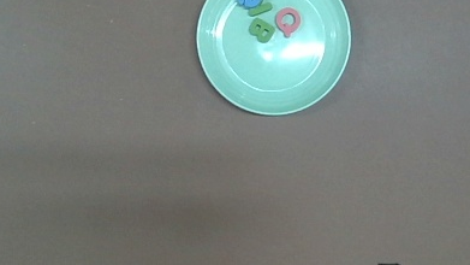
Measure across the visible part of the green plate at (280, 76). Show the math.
Physical size ≈ 19.7 cm
Opposite edges: (197, 37), (350, 37)
Size in the image = 350 - 197 = 153 px
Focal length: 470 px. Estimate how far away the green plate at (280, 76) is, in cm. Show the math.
Distance from the camera = focal length · physical size / size in the image = 470 · 19.7 / 153 = 60.5 cm
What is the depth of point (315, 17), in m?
0.614
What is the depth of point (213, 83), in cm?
60.3
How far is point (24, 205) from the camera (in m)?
0.627
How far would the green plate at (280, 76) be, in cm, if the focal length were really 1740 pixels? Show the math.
Distance from the camera = focal length · physical size / size in the image = 1740 · 19.7 / 153 = 224.0 cm
